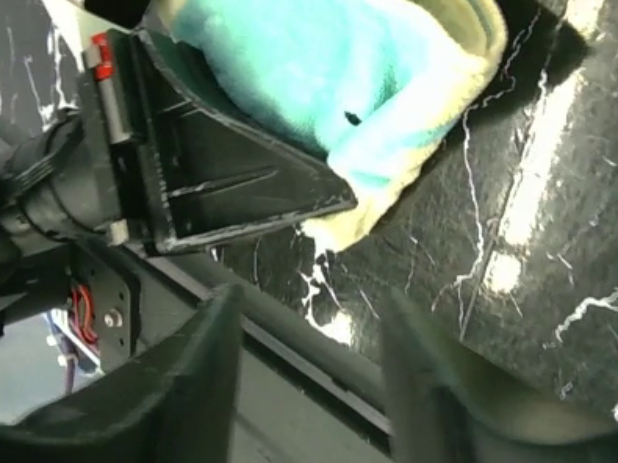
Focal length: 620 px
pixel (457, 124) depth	23.4 cm
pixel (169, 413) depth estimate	7.6 cm
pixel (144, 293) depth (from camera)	42.9 cm
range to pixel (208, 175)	27.0 cm
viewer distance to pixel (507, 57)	21.3 cm
